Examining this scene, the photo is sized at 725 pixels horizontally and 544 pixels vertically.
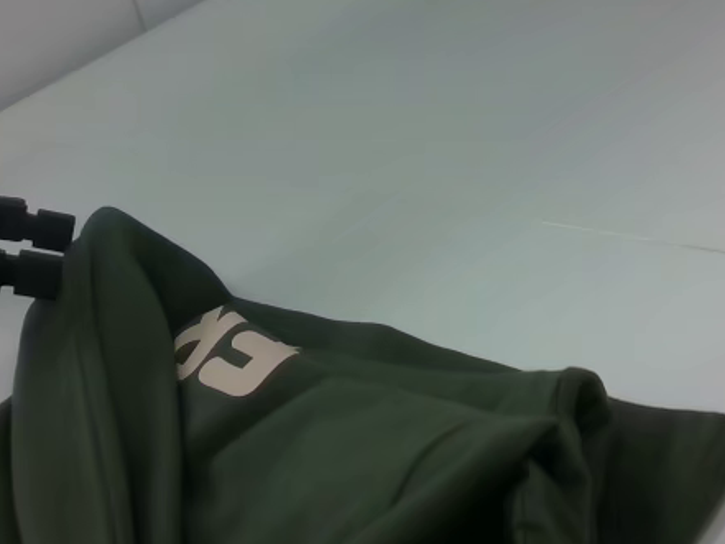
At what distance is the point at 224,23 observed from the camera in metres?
0.985

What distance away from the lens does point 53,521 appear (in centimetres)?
33.4

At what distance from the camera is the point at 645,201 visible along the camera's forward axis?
0.509 meters

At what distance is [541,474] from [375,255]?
257 mm

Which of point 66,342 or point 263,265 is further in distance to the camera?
point 263,265

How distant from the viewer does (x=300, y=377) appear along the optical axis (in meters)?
0.384

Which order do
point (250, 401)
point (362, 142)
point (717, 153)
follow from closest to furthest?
1. point (250, 401)
2. point (717, 153)
3. point (362, 142)

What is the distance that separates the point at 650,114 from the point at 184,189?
0.983 ft

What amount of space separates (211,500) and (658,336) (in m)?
0.195

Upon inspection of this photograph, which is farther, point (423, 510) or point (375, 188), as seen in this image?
point (375, 188)

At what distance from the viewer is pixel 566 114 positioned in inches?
24.32

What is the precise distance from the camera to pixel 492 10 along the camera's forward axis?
2.689 ft

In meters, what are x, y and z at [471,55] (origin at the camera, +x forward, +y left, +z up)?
(0.747, -0.081, 0.162)

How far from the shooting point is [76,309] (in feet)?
1.339

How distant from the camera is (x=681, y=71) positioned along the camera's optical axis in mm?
629

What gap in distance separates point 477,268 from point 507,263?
1.5cm

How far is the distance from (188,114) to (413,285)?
0.363 meters

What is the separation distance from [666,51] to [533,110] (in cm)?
10.4

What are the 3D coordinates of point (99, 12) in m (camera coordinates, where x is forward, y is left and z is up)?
(1.002, 0.266, 0.263)

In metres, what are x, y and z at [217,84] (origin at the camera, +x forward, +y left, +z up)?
(0.835, 0.122, 0.158)

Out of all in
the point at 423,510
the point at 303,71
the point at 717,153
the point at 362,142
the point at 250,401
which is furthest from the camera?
the point at 303,71

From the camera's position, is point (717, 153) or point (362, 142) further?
point (362, 142)

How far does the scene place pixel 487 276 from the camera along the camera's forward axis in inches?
19.12
